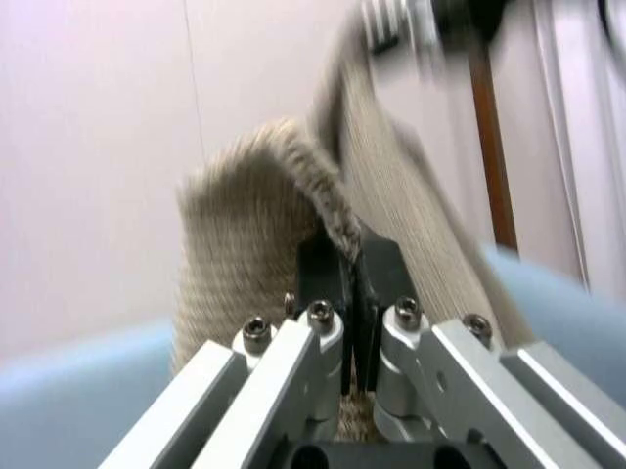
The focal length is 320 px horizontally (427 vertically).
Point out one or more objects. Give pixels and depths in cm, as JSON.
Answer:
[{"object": "blue sofa", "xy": [88, 391], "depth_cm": 51.0}, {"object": "sweater", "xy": [245, 224], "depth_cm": 12.4}]

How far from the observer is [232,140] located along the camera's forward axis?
75.5 centimetres

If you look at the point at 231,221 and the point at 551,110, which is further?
the point at 551,110

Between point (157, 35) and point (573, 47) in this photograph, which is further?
point (573, 47)

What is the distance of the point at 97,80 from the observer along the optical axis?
67.9 cm

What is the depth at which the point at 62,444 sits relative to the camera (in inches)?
19.22

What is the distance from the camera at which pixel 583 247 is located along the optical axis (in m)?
1.007

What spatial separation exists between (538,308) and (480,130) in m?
0.375

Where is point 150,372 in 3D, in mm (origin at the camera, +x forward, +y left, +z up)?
(537, 271, -173)

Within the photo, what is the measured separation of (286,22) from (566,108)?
90.8cm

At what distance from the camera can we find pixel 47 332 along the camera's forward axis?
611 millimetres

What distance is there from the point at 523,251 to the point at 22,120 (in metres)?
1.327

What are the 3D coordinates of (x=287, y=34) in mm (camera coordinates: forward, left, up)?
(820, 58, 395)

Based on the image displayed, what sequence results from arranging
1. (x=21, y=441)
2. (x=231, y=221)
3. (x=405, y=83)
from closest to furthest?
(x=231, y=221)
(x=21, y=441)
(x=405, y=83)

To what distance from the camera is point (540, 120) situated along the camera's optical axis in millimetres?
1069

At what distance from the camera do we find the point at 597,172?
947mm

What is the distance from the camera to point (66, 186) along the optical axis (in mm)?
643

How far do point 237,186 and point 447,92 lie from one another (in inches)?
39.51
